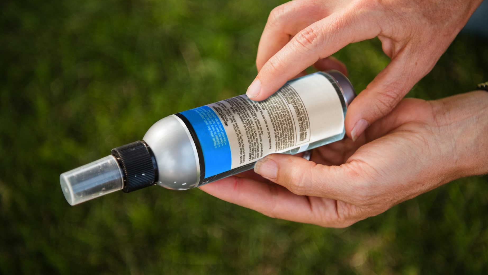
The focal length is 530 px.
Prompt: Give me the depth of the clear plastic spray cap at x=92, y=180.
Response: 38.8 cm

